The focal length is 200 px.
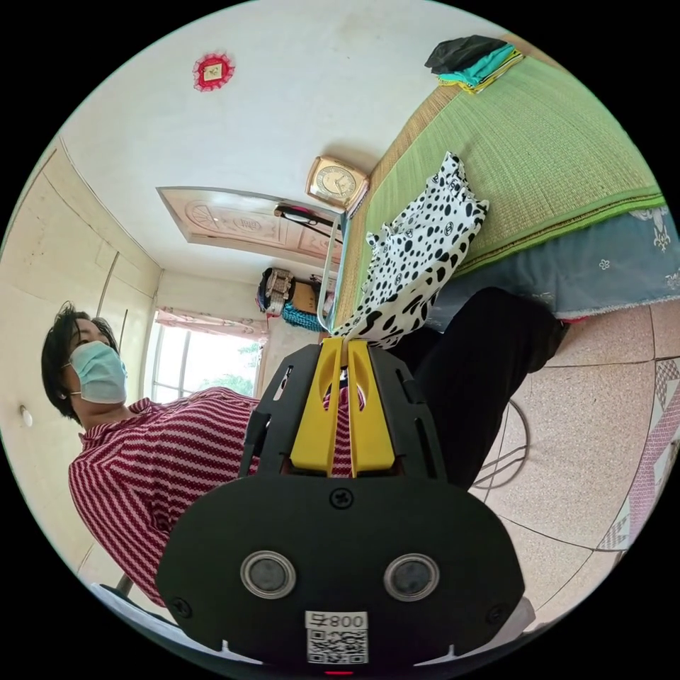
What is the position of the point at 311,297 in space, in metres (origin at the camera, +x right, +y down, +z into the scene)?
(-0.285, -0.538, 2.077)

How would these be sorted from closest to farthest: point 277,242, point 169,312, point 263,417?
1. point 263,417
2. point 277,242
3. point 169,312

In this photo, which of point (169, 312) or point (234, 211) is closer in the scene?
point (234, 211)

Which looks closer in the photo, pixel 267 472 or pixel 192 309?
pixel 267 472

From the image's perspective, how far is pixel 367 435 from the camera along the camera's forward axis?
68 mm

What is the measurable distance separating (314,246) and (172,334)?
2280 millimetres

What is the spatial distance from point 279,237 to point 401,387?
1764mm

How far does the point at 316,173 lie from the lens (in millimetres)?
761

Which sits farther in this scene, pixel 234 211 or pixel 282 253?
pixel 282 253

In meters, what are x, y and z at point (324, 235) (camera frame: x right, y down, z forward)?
(-0.094, -0.773, 1.235)

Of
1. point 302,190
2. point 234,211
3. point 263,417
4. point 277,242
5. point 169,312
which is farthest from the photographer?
point 169,312

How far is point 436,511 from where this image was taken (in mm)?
40

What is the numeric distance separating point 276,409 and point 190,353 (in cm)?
291.5

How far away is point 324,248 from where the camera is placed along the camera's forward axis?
158.9 cm

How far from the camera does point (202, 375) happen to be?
2265 mm

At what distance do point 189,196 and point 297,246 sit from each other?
100.4 cm

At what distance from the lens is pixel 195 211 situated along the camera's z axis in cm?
108.0

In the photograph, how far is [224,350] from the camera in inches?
91.92

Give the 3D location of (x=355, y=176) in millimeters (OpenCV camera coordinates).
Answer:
(88, -828, 739)

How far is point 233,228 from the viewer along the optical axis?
135.3 centimetres

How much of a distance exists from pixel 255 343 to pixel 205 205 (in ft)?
5.58

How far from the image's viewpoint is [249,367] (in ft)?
7.92

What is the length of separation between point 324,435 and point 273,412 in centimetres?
2.3
